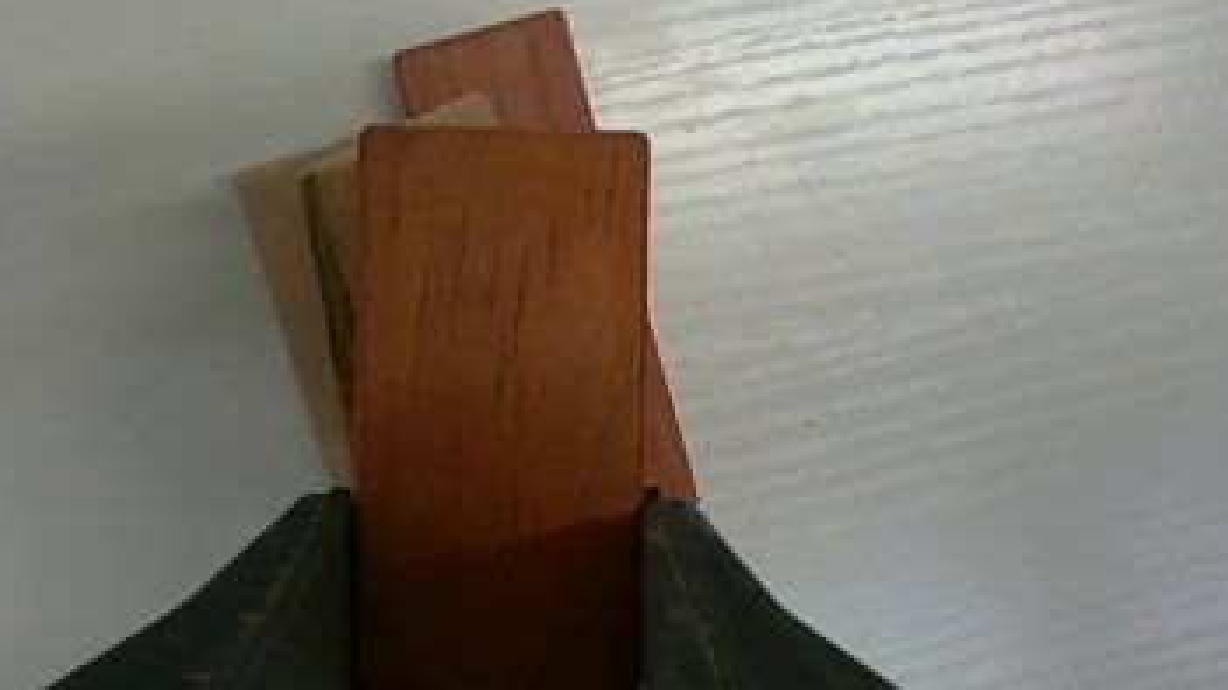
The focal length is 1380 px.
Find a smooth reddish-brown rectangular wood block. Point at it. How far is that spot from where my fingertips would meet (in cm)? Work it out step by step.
Where the fingertips would meet: pixel (496, 530), depth ≈ 14.9 cm
Smooth reddish-brown rectangular wood block: pixel (502, 236), depth ≈ 13.9 cm
Ahead = object depth − fingertip depth = 13.9 − 14.9 = -1.0 cm
Right of the fingertips ≈ 0.1 cm
Down from the fingertips ≈ -3.1 cm
Total distance = √(ahead² + right² + down²) = √((-1.0)² + 0.1² + (-3.1)²) = 3.3 cm
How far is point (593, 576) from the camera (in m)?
0.14
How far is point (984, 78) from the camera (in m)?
0.25
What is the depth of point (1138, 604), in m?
0.26
